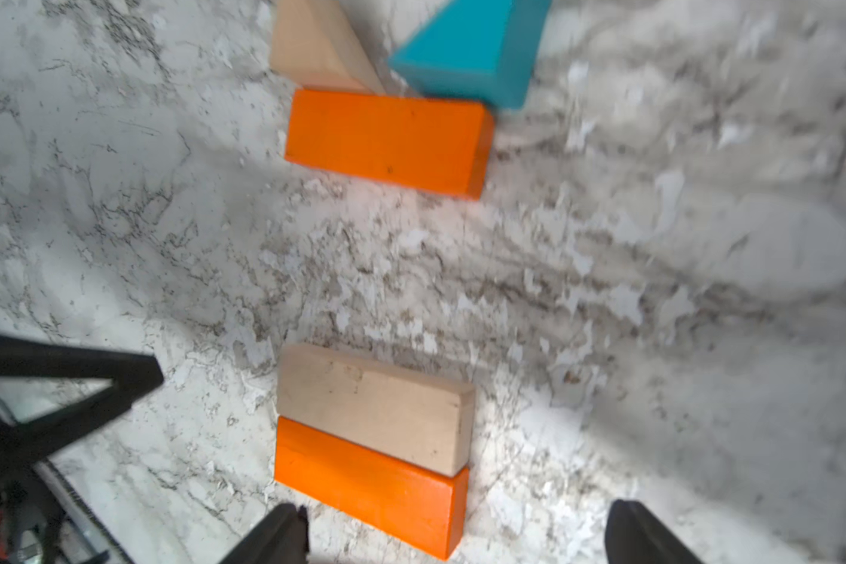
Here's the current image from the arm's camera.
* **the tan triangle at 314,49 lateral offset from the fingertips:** Left 2 inches
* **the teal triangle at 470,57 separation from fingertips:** 5 inches
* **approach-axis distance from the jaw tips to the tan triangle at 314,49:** 4 inches
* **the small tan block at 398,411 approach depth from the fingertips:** 2 inches
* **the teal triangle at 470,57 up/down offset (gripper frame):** Up 4 inches
